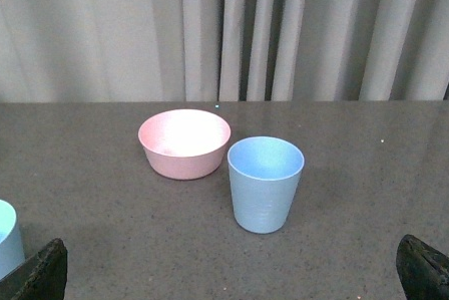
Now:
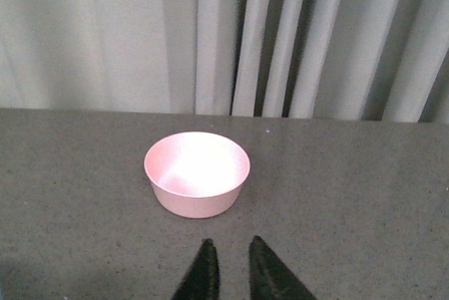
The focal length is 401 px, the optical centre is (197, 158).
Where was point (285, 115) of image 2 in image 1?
[267, 99]
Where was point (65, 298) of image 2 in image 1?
[72, 242]
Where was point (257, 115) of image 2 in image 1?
[241, 100]
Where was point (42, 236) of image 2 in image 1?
[51, 198]
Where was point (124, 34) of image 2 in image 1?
[119, 30]
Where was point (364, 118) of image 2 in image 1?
[340, 99]
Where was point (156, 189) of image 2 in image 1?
[149, 154]
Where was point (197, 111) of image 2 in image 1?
[188, 99]
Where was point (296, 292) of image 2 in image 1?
on the gripper
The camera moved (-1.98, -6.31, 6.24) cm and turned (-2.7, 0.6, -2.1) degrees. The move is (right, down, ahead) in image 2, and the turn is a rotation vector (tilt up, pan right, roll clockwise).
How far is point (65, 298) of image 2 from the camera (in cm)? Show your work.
In image 1: (72, 242)
Lens distortion: small
Without the rotation = (72, 242) rotated by (2.7, -0.6, 2.1) degrees = (66, 218)
Shift in y = 218 - 298 = -80 px
Pixels from centre = 218 - 158 = 60 px
Depth = (focal length * move down - pixels from centre * move ahead) / shift = (401 * (-6.31) - 60 * 6.24) / (-80) = (-2530.31 - 374.4) / (-80) = -2904.71 / (-80) = 36.3 cm
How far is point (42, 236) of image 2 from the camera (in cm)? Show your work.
In image 1: (51, 198)
Lens distortion: small
Without the rotation = (51, 198) rotated by (2.7, -0.6, 2.1) degrees = (46, 174)
Shift in y = 174 - 236 = -62 px
Pixels from centre = 174 - 158 = 16 px
Depth = (focal length * move down - pixels from centre * move ahead) / shift = (401 * (-6.31) - 16 * 6.24) / (-62) = (-2530.31 - 99.84) / (-62) = -2630.15 / (-62) = 42.4 cm
